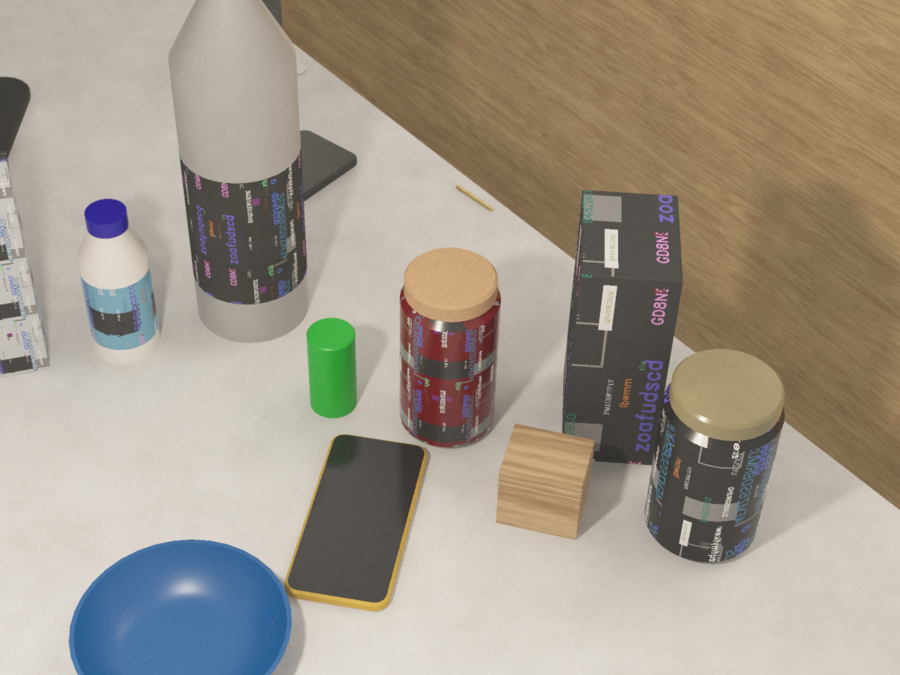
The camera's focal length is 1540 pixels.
Q1. Please give distance of the box located at (622, 322) from pixel (893, 158). Answer in a sentence.
A1. Going straight from the box located at (622, 322) to pixel (893, 158) covers 17.5 in.

Q2. Compute the depth of the cylinder located at (332, 367) in camera coordinates. Answer in a sentence.
A2. Measured from the camera, the cylinder located at (332, 367) is 43.3 in away.

Q3. Find the distance between pixel (893, 158) and the camera. Answer in a sentence.
A3. The picture puts pixel (893, 158) at a depth of 52.6 in.

Q4. For the log: distance between the cylinder located at (332, 367) and pixel (397, 307)? Answer in a sentence.
A4. The cylinder located at (332, 367) and pixel (397, 307) are 5.6 in apart.

Q5. Depth to the bottle located at (117, 286), please. Answer in a sentence.
A5. In camera coordinates, the bottle located at (117, 286) has a depth of 44.1 in.

Q6. Please report the distance between the lens and pixel (636, 302). Answer in a sentence.
A6. The camera sees pixel (636, 302) at a depth of 39.5 in.

Q7. What's the depth of pixel (702, 538) in this frame? Answer in a sentence.
A7. The z-distance from the camera to pixel (702, 538) is 40.2 in.

